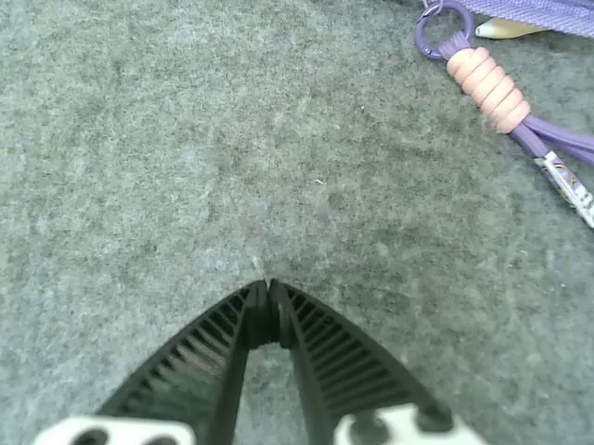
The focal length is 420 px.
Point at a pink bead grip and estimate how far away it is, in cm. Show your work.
Pixel: (490, 82)
Opposite edges: (460, 50), (518, 124)
Span in pixels = sqrt((518 - 460)^2 + (124 - 50)^2) = 94 px
Physical span ≈ 3.9 cm
Distance from the camera = focal length * physical span / span in pixels = 420 * 3.9 / 94 = 17.4 cm
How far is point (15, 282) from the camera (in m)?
0.154
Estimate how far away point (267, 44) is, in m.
0.187
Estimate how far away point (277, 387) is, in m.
0.146
